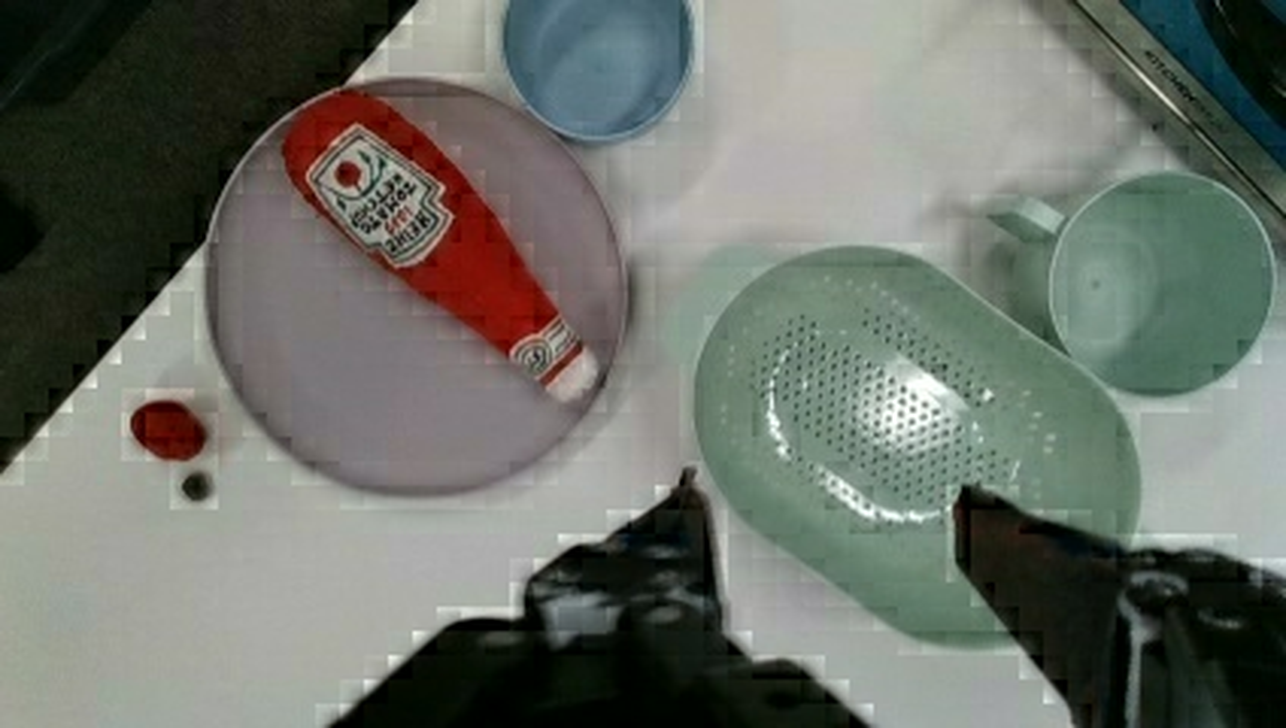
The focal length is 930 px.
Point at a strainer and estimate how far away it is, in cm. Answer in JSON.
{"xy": [911, 435], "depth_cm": 56.2}
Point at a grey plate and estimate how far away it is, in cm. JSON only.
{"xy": [332, 347], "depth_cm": 57.0}
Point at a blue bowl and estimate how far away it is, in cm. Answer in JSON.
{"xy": [599, 59], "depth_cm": 57.0}
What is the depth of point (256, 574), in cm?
57.6
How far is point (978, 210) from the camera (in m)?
0.59
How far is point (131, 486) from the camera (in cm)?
57.4
